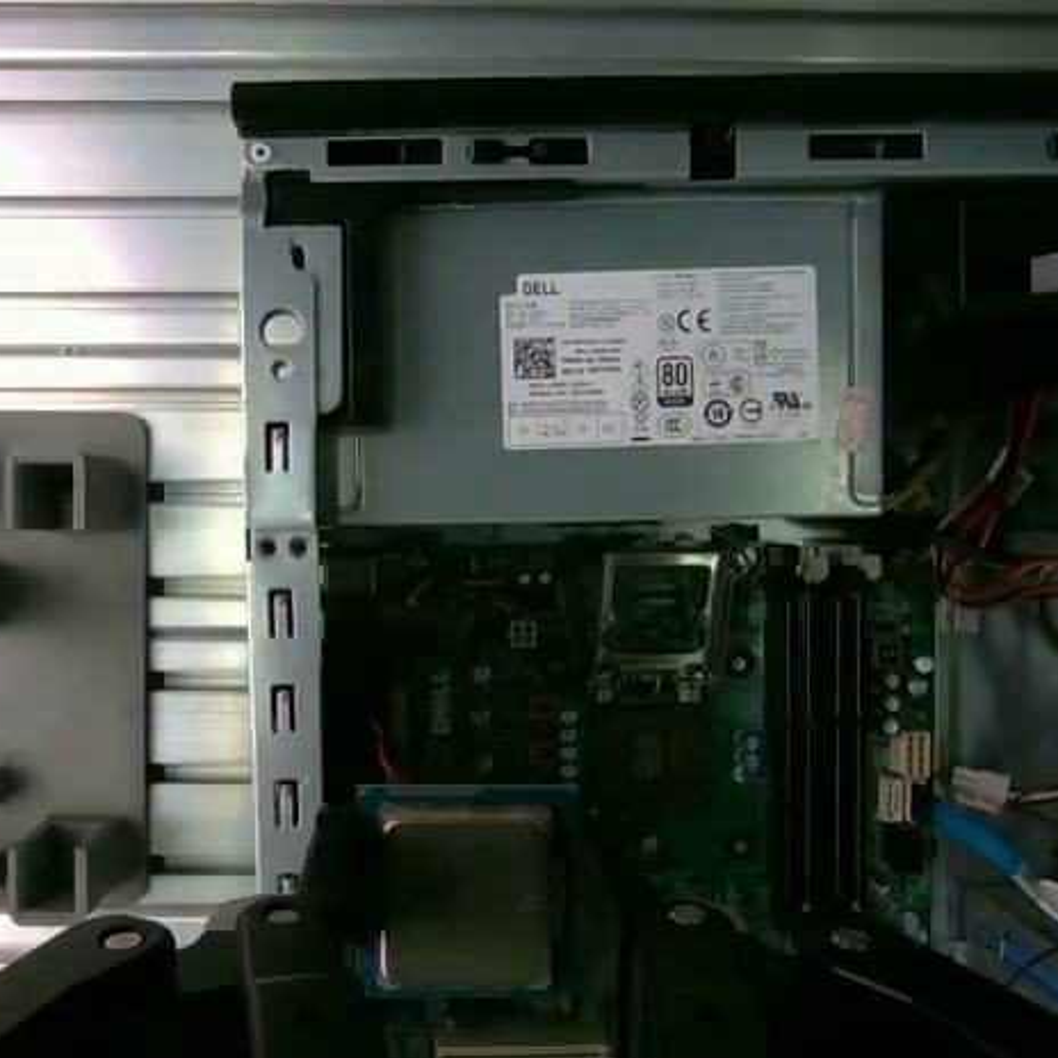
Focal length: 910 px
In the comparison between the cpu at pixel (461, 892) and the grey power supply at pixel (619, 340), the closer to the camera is the cpu.
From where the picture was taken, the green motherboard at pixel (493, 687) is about 366 millimetres away.
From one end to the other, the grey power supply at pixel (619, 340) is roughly 118 millimetres.
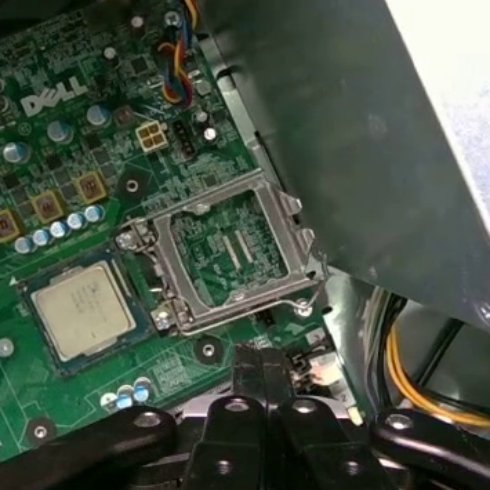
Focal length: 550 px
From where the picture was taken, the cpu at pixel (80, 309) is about 217 millimetres away.
